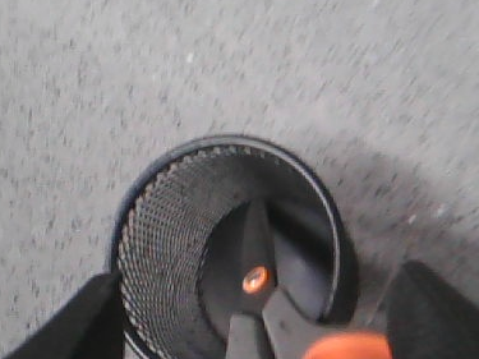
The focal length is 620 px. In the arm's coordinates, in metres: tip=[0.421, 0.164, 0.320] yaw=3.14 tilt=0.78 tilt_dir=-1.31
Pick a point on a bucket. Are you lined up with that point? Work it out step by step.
Bucket: at (165, 247)
Where the gripper would land if lowered straight down: (317, 339)
Gap right in the picture: about -0.075 m
Gap up in the picture: about 0.047 m
Picture right, in the arm's axes = (cos(yaw), sin(yaw)) = (cos(3.14), sin(3.14)) = (-1.000, 0.002)
Picture up, in the arm's axes = (-sin(yaw), cos(yaw)) = (-0.002, -1.000)
Move = gap right * picture right + gap up * picture up = -0.075 * (-1.000, 0.002) + 0.047 * (-0.002, -1.000) = (0.075, -0.047) m
Goal = tip + move = (0.421, 0.164) + (0.075, -0.047) = (0.496, 0.117) m
Length of the move = sqrt(0.075^2 + (-0.047)^2) = 0.089 m
Lined up (within 0.02 m)? 0.089 >= 0.02, so no
